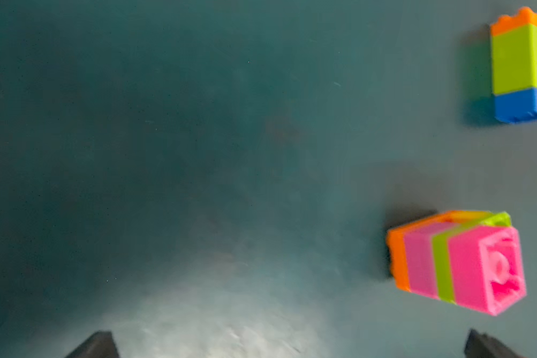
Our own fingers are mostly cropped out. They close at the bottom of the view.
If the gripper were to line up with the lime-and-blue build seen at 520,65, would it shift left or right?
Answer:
Right
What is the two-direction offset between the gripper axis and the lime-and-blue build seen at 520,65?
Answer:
17.3 cm right, 2.1 cm up
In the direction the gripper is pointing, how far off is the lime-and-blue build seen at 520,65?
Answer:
Approximately 21.1 cm
